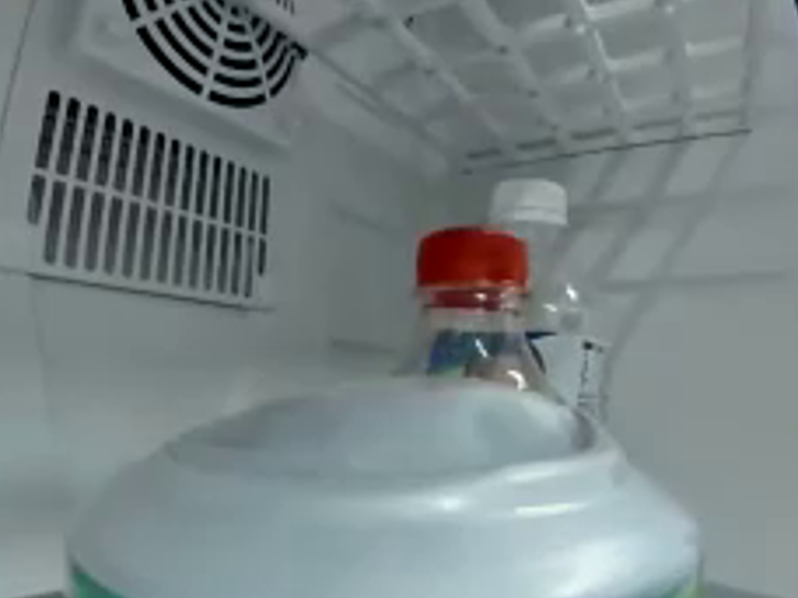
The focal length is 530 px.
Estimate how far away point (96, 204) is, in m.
0.134
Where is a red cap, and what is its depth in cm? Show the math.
Location: (467, 253)
Opposite edges: (418, 257), (526, 257)
Apparent span = 526 - 418 = 108 px
Actual span ~ 2.7 cm
Distance = focal length * actual span / apparent span = 530 * 2.7 / 108 = 13.2 cm
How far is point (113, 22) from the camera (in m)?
0.130
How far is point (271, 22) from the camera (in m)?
0.165
